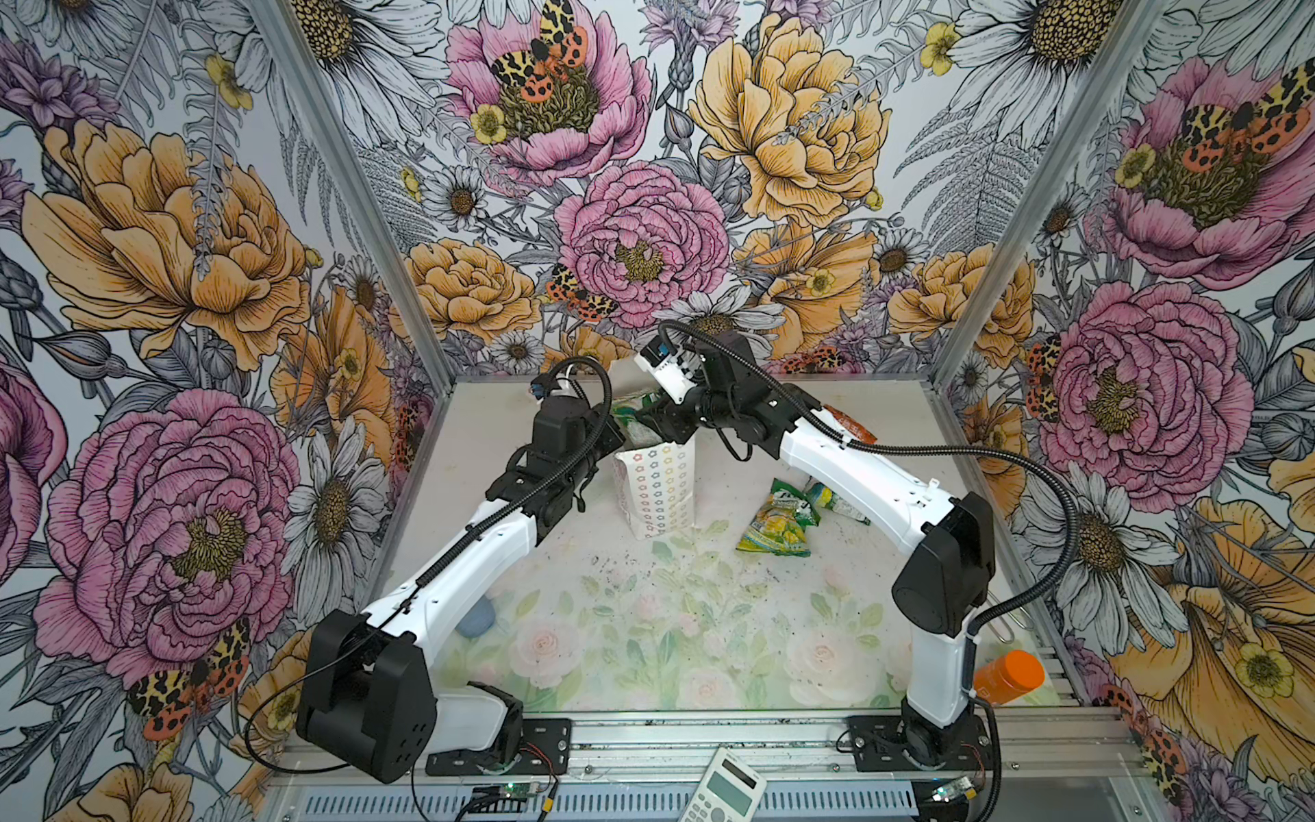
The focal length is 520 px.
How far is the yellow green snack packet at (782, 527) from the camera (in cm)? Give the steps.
Endpoints: (756, 512), (807, 542)
Physical size ≈ 10.7 cm
Size in pixels = √((807 − 756)² + (542 − 512)²) = 59 px
Distance from the camera = focal length × physical size / size in pixels = 520 × 10.7 / 59 = 94.3 cm
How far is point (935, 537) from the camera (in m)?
0.48
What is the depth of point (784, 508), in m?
0.96
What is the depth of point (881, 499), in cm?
52.1
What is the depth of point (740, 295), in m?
1.10
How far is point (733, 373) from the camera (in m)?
0.63
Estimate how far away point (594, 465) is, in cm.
71.7
